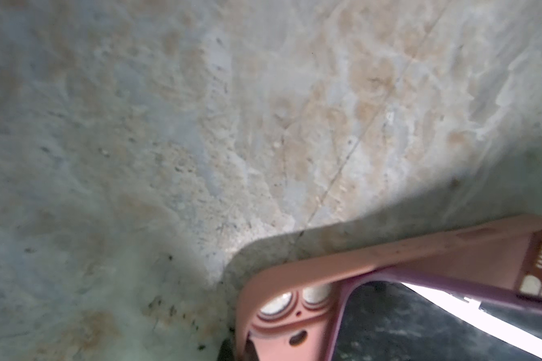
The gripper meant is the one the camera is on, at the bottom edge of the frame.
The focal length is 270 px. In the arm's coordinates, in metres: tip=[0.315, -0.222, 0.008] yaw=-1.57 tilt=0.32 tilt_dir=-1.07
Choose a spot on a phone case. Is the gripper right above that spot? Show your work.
Phone case: at (401, 258)
Where the gripper would land: (232, 348)
Offset right in the image ~ 0.056 m
Offset up in the image ~ 0.031 m
Image right, in the arm's axes = (cos(yaw), sin(yaw)) = (cos(-1.57), sin(-1.57)) = (0.001, -1.000)
Image up, in the arm's axes = (-sin(yaw), cos(yaw)) = (1.000, 0.001)
Move = offset right * image right + offset up * image up = 0.056 * (0.001, -1.000) + 0.031 * (1.000, 0.001) = (0.031, -0.056) m
New position = tip + move = (0.315, -0.222) + (0.031, -0.056) = (0.346, -0.278) m
Distance to move = sqrt(0.031**2 + (-0.056)**2) = 0.064 m
Lined up (within 0.02 m)? 0.064 >= 0.02, so no
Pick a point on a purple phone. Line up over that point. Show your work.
Purple phone: at (443, 359)
Where the gripper would land: (232, 348)
Offset right in the image ~ 0.065 m
Offset up in the image ~ 0.002 m
Image right, in the arm's axes = (cos(yaw), sin(yaw)) = (cos(-1.57), sin(-1.57)) = (0.001, -1.000)
Image up, in the arm's axes = (-sin(yaw), cos(yaw)) = (1.000, 0.001)
Move = offset right * image right + offset up * image up = 0.065 * (0.001, -1.000) + 0.002 * (1.000, 0.001) = (0.002, -0.065) m
New position = tip + move = (0.315, -0.222) + (0.002, -0.065) = (0.317, -0.287) m
Distance to move = sqrt(0.002**2 + (-0.065)**2) = 0.065 m
Lined up before moving (within 0.02 m)? 0.065 >= 0.02, so no
